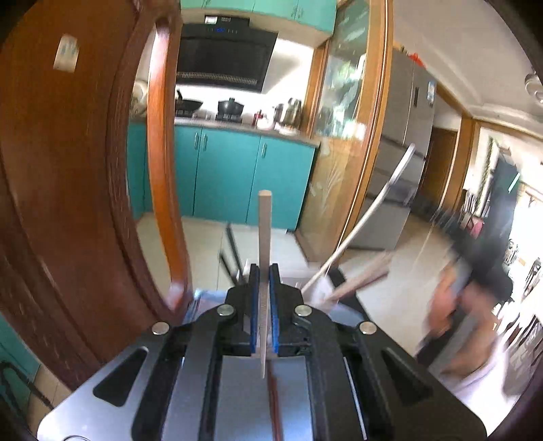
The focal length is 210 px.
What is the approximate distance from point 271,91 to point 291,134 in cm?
67.1

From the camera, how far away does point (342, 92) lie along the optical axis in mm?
1152

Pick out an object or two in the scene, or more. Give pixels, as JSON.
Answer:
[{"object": "blurred person", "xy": [475, 288]}, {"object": "pale wooden chopstick", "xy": [264, 231]}, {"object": "metal spoon handle", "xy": [372, 210]}]

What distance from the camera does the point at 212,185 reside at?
1.444m

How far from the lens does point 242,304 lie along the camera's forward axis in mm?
92

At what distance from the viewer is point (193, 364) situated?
5.3 centimetres

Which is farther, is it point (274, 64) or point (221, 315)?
point (274, 64)

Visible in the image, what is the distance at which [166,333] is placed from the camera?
65 millimetres

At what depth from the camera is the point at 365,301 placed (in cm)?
110.9

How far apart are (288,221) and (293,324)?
1596 mm

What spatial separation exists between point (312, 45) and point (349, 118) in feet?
3.854

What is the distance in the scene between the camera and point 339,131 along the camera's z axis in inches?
46.62

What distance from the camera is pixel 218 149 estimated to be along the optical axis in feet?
4.409

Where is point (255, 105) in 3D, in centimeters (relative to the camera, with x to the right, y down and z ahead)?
(-8.2, -103.3, 171.6)

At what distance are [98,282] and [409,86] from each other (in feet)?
6.700

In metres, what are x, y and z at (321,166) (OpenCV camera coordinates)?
(0.409, -0.365, 1.418)

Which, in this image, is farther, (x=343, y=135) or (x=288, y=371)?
(x=343, y=135)

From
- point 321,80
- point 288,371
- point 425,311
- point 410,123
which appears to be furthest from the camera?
point 321,80
